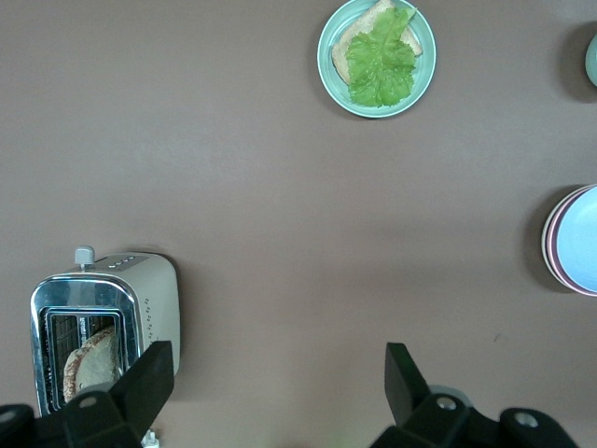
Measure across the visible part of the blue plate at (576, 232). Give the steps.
True size ~ 14.5 cm
Opposite edges: (576, 199), (576, 283)
Apparent size = 283 - 199 = 84 px
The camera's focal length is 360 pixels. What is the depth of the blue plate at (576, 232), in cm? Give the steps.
Distance = focal length * true size / apparent size = 360 * 14.5 / 84 = 62.1 cm
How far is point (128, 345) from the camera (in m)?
0.500
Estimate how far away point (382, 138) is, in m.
0.642
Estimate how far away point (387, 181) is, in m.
0.650
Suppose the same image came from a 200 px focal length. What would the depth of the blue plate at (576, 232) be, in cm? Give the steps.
Distance = focal length * true size / apparent size = 200 * 14.5 / 84 = 34.5 cm
